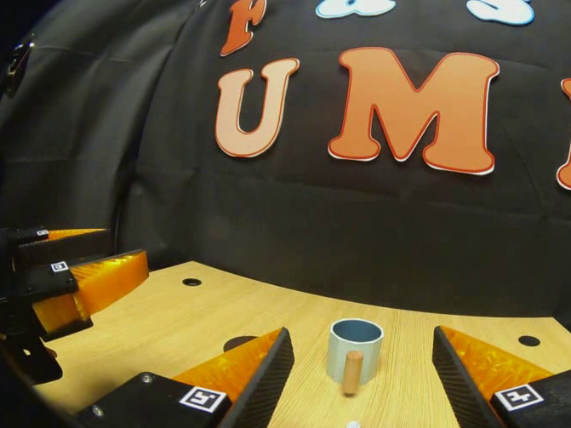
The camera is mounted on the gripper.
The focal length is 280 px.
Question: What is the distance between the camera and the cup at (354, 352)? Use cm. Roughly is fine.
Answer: 27 cm

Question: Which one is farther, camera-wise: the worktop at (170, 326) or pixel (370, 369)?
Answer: the worktop at (170, 326)

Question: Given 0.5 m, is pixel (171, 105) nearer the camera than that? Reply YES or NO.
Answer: NO

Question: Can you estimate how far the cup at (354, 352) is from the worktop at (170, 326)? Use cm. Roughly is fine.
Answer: 35 cm

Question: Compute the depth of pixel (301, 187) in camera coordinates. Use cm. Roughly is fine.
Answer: 64 cm

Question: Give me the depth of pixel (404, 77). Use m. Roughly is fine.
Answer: 0.47 m

